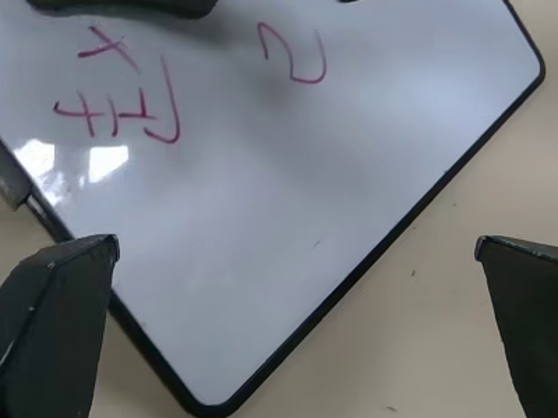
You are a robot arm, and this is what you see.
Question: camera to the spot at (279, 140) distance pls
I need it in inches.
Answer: From the viewpoint of this photo, the spot at (279, 140) is 8.7 in away.

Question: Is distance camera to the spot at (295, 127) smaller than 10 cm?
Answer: No

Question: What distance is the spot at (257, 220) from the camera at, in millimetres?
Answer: In camera coordinates, the spot at (257, 220) has a depth of 208 mm.

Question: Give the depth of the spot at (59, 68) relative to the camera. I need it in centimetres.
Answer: The distance between the lens and the spot at (59, 68) is 17.8 cm.

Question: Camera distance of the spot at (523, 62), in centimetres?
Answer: The range from the camera to the spot at (523, 62) is 32.8 cm.

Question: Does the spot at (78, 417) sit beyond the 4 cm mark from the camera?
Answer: Yes

